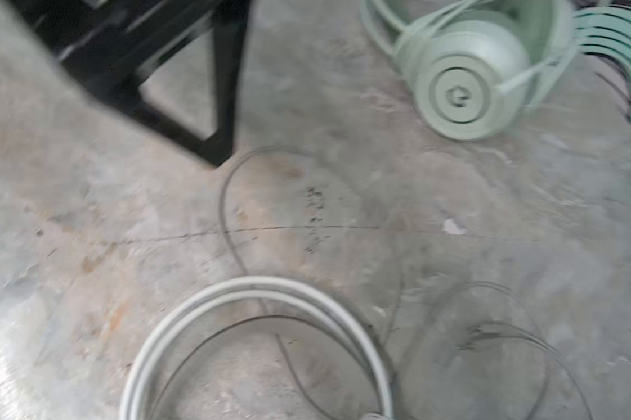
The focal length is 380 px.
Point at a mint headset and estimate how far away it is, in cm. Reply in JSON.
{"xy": [480, 57], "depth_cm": 30.9}
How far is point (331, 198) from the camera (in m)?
0.35
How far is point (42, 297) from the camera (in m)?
0.27
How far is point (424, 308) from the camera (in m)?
0.34
